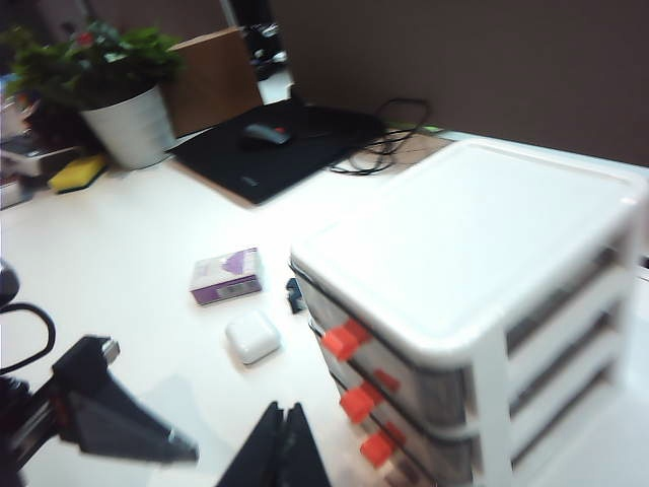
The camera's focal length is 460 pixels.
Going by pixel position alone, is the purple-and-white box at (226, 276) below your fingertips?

No.

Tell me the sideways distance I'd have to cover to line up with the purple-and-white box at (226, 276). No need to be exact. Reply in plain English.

11 cm to the left, approximately.

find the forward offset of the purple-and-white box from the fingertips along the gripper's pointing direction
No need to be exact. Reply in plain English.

35 cm along the approach axis.

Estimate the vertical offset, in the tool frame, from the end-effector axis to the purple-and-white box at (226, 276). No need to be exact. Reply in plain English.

It's 21 cm down.

